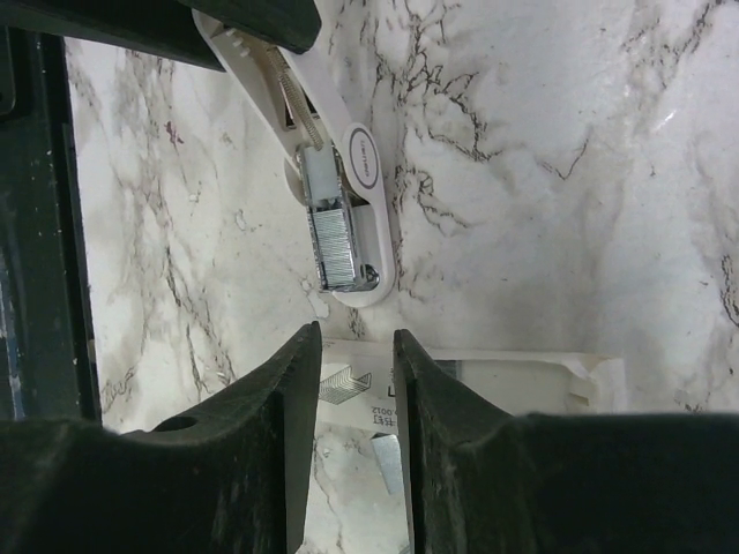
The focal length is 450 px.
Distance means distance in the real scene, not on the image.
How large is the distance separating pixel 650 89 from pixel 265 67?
11.7 centimetres

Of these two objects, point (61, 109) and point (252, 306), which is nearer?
point (252, 306)

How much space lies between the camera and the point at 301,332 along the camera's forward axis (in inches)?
5.43

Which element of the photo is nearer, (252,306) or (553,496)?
(553,496)

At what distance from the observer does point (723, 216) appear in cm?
13.0

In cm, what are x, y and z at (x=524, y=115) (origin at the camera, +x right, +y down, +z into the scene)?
(5.1, -5.5, 15.0)

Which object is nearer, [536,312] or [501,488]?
[501,488]

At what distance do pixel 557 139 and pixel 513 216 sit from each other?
0.028m

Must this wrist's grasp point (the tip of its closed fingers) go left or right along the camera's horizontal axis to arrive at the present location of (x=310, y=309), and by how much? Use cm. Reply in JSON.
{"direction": "left", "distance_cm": 2.1}

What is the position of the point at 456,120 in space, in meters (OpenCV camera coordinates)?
(0.030, -0.057, 0.160)

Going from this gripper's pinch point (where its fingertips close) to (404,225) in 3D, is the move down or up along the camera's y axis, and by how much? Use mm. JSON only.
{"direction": "up", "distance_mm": 40}

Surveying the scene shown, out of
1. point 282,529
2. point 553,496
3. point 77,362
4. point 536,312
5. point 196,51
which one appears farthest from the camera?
point 77,362

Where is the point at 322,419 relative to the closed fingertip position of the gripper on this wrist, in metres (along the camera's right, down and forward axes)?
(-0.014, 0.034, 0.025)

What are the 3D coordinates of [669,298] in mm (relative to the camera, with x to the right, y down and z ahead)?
(91, 6, 138)

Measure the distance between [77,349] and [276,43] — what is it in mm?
238

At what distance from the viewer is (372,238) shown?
0.168m

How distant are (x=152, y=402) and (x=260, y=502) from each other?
0.196 meters

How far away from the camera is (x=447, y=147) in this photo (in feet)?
0.533

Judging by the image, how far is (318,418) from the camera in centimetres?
17.4

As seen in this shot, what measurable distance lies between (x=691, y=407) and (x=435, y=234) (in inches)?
3.87

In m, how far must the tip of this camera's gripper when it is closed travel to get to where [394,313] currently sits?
0.032

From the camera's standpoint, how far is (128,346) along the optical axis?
0.247 metres

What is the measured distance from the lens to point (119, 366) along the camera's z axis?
25.2 centimetres

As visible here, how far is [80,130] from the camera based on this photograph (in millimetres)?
246

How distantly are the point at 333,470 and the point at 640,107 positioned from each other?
0.586 ft

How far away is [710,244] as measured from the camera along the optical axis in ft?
0.434

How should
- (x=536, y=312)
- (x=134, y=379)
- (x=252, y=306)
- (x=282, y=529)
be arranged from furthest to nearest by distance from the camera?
(x=134, y=379) > (x=252, y=306) > (x=536, y=312) > (x=282, y=529)
